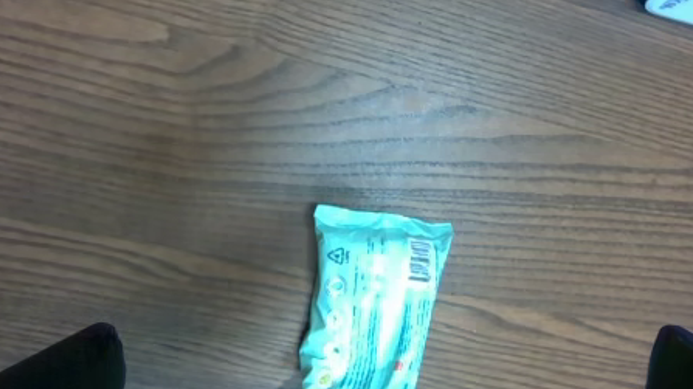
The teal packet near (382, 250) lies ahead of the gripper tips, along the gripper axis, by 16.8 cm.
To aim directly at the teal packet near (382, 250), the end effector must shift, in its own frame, down.
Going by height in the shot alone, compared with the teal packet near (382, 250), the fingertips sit lower.
